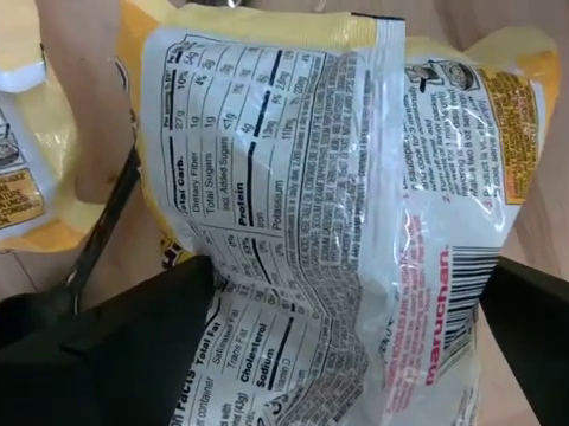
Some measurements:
In the wrist view, how should the gripper be shifted to sit in line with the black spoon (inches)? Leave out the unit. Positive means right and up.
-3.8, -0.5
